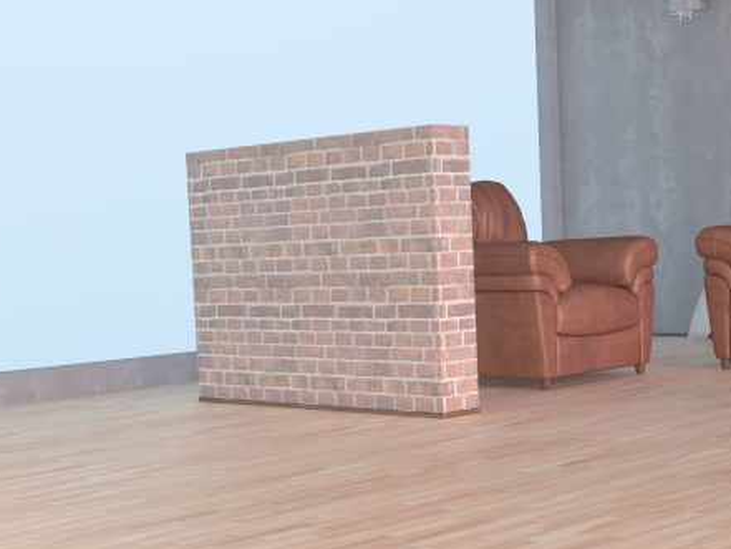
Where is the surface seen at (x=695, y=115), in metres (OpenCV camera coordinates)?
(1.95, -0.93, 8.73)

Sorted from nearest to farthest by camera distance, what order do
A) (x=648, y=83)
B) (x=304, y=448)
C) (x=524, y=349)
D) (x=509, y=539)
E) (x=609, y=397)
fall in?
(x=509, y=539) < (x=304, y=448) < (x=609, y=397) < (x=524, y=349) < (x=648, y=83)

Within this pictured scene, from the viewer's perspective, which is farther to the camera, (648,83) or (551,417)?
(648,83)

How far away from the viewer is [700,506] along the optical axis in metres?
3.39

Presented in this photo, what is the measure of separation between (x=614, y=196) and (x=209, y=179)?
370cm

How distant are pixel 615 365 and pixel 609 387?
34 cm

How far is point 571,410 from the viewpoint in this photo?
538cm

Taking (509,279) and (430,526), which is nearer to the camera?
(430,526)

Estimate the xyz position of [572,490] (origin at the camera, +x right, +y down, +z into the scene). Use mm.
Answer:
(527, 547, 3696)

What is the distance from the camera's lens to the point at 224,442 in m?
4.94

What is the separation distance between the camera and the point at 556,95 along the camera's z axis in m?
9.43

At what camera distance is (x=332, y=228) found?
5.68 meters

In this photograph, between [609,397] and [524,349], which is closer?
[609,397]

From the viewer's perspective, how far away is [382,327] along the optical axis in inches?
217

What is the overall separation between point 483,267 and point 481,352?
0.38 m

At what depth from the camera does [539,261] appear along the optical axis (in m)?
6.04

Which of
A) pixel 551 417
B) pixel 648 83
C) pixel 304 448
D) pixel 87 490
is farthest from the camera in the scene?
pixel 648 83

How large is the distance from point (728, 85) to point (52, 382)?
4283mm

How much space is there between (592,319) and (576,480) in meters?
2.50

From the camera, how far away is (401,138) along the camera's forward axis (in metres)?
5.40

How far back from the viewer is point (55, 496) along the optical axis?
156 inches

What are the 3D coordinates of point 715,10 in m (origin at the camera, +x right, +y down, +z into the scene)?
(2.03, -1.52, 8.61)

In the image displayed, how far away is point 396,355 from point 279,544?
2.33 m
